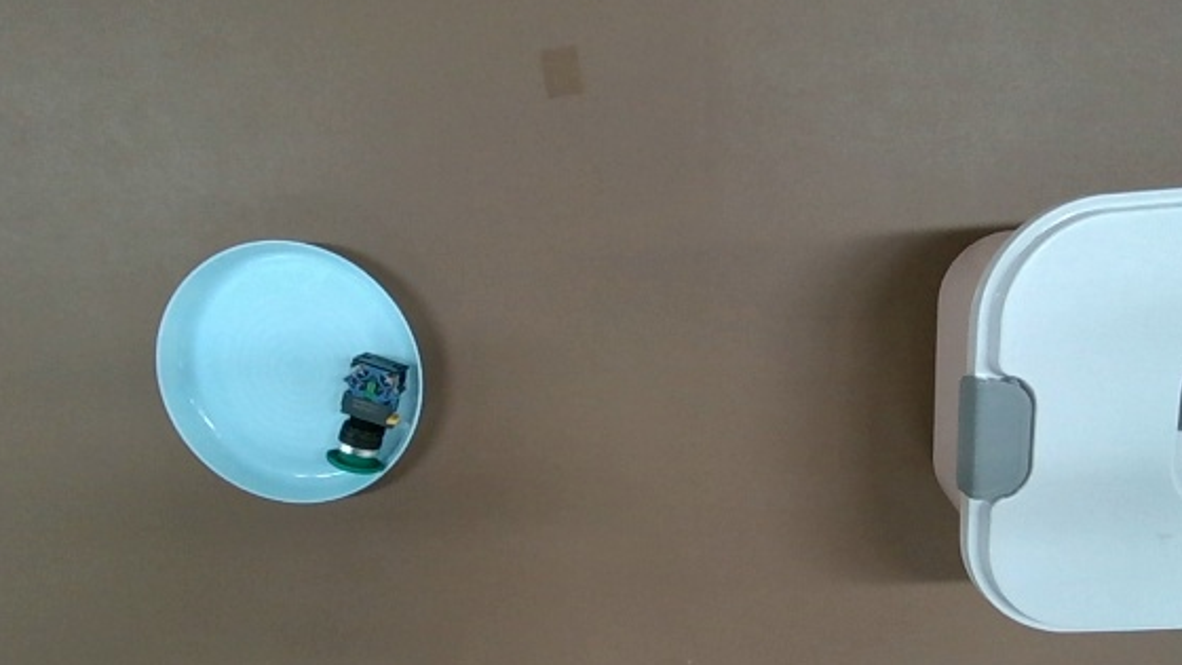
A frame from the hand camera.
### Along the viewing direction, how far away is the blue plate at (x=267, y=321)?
~0.571 meters

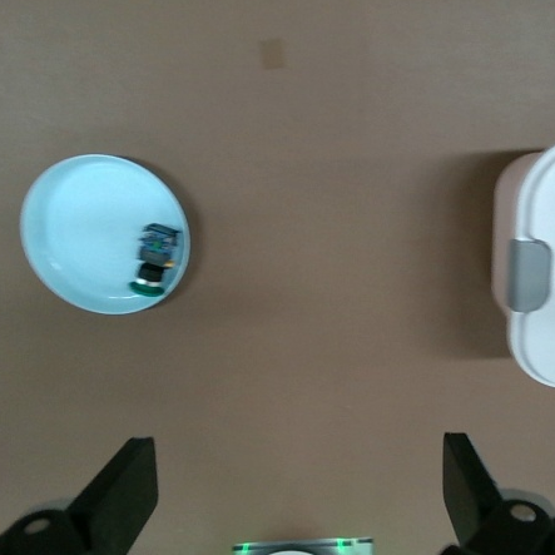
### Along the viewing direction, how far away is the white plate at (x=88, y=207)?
~0.556 meters

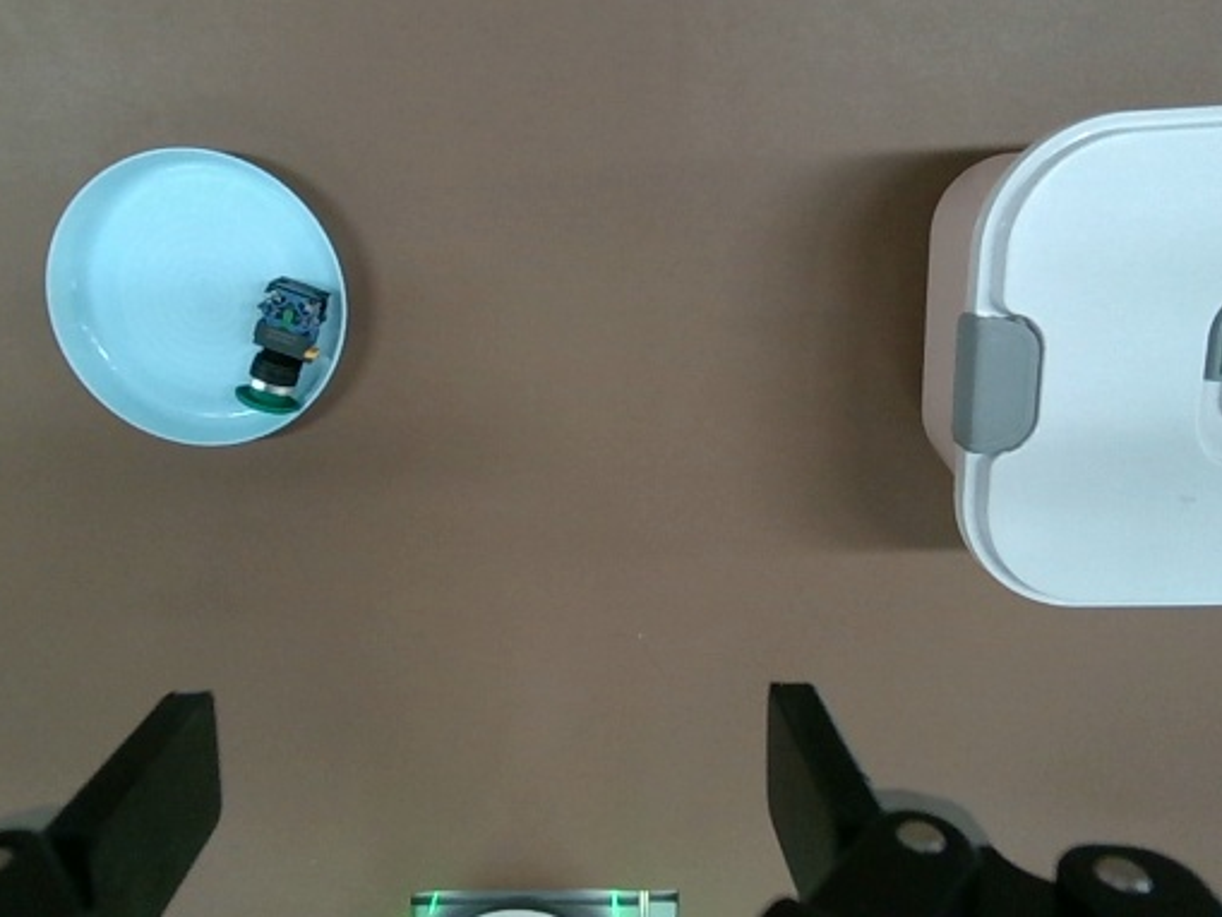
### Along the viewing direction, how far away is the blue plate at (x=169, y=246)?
~0.577 meters

